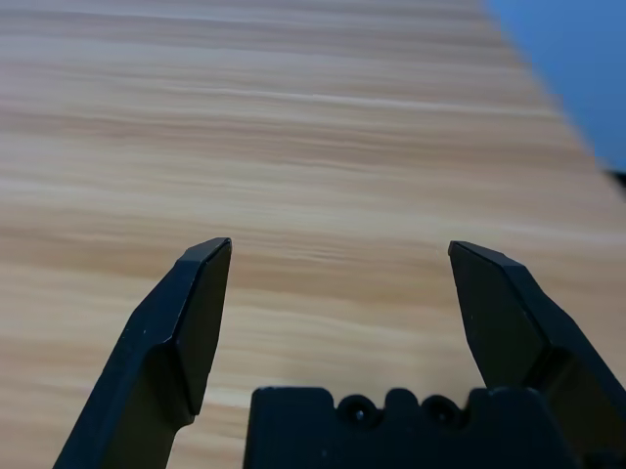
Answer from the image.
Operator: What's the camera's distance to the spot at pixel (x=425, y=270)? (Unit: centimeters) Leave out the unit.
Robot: 27.2
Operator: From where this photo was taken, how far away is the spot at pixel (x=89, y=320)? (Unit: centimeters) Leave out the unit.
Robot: 24.9
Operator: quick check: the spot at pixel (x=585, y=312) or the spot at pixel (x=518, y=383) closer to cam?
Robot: spot at pixel (x=518, y=383)
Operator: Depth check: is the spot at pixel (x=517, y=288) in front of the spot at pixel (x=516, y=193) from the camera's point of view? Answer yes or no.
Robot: Yes
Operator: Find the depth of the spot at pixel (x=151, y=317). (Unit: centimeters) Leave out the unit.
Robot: 8.5
